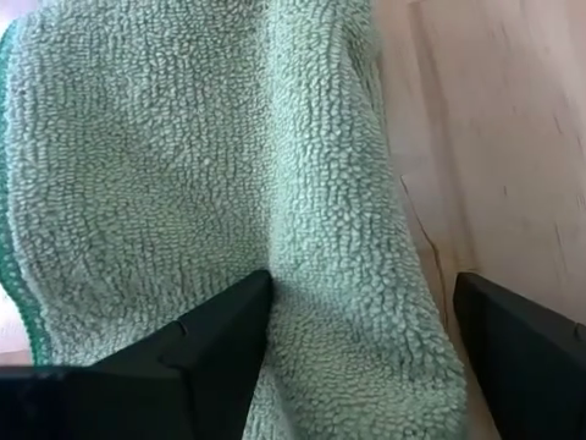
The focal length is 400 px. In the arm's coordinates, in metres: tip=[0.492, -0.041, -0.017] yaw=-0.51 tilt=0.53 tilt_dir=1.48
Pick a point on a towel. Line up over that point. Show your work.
Towel: pixel (187, 157)
Where the gripper would land: (371, 292)
Offset right in the picture ≈ -0.047 m
Offset up in the picture ≈ 0.037 m
Picture right, in the arm's axes = (cos(yaw), sin(yaw)) = (cos(-0.51), sin(-0.51)) = (0.873, -0.488)
Picture up, in the arm's axes = (-sin(yaw), cos(yaw)) = (0.488, 0.873)
Move = offset right · picture right + offset up · picture up = -0.047 · (0.873, -0.488) + 0.037 · (0.488, 0.873) = (-0.023, 0.055) m
New position = tip + move = (0.492, -0.041) + (-0.023, 0.055) = (0.469, 0.014) m
Length of the move = √((-0.023)² + 0.055²) = 0.060 m
Lined up before the move (within 0.02 m)? 0.060 ≥ 0.02, so no
